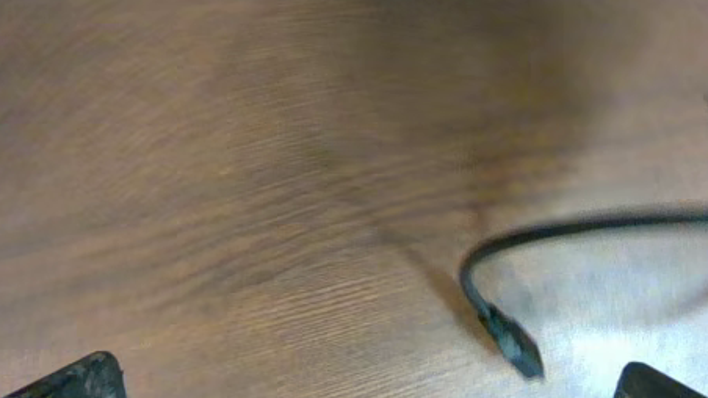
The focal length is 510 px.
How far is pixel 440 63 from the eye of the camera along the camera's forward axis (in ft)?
0.787

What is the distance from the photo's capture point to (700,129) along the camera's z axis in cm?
27.7

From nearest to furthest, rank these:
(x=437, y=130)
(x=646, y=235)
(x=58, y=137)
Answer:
1. (x=58, y=137)
2. (x=437, y=130)
3. (x=646, y=235)

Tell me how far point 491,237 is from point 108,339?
172 millimetres

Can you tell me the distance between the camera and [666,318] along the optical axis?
10.58 inches

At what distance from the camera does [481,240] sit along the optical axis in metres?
0.243

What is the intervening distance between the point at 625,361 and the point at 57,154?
0.285 meters

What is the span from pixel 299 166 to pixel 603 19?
18.0 centimetres

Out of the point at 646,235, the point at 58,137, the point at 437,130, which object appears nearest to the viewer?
the point at 58,137

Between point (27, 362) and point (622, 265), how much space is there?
0.904ft

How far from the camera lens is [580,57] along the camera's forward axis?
259 mm

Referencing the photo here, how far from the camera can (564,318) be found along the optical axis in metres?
0.253

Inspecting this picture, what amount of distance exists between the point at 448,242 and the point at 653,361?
13.9 centimetres

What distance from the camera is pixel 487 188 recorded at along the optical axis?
244 mm

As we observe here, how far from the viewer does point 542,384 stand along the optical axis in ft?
0.817

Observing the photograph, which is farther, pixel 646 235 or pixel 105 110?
pixel 646 235

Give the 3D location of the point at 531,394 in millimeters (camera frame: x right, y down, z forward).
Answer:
(89, 97, 247)

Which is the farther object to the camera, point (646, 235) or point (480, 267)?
point (646, 235)

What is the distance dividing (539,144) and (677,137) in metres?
0.090

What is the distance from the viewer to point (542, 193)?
0.825 feet

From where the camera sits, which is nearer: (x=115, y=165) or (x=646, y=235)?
(x=115, y=165)

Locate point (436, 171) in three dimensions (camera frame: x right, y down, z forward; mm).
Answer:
(39, -13, 238)

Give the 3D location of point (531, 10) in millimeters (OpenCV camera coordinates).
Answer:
(90, -95, 253)
